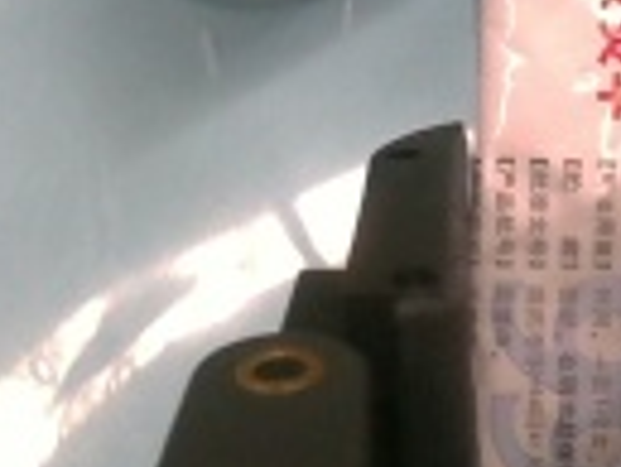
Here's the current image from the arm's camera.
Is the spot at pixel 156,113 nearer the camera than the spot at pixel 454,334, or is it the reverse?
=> The spot at pixel 454,334.
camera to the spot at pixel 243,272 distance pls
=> 0.163m.
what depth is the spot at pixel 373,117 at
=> 0.168m.
